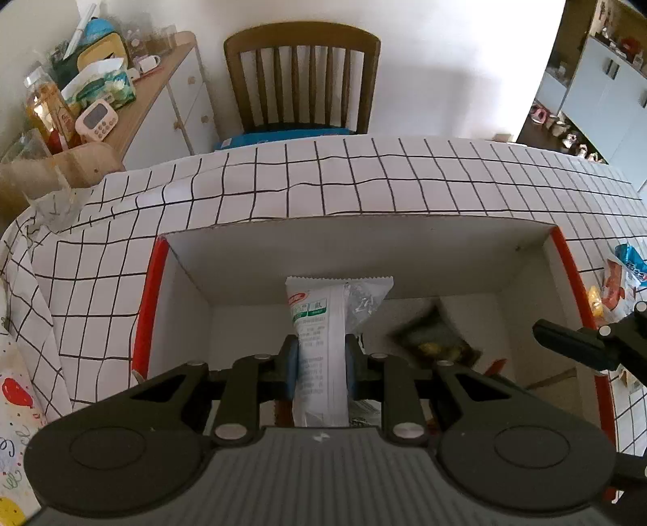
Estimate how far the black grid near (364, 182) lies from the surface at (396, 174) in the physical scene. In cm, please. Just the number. 4.1
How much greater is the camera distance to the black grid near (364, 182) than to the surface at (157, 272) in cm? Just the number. 16.4
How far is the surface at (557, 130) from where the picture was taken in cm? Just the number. 162.0
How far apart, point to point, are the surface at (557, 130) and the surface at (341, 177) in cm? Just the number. 244.5
